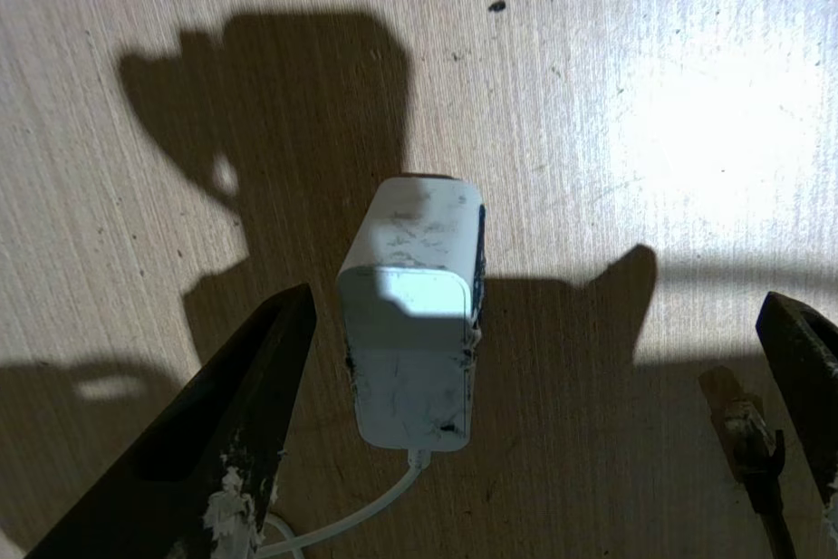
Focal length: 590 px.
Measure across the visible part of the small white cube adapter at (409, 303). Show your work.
True size: about 6.7 cm
Opposite edges: (406, 449), (413, 176)
Apparent size = sqrt((413 - 406)^2 + (449 - 176)^2) = 273 px
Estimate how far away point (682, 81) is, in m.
0.156
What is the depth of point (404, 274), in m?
0.118
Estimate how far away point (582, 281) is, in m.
0.178
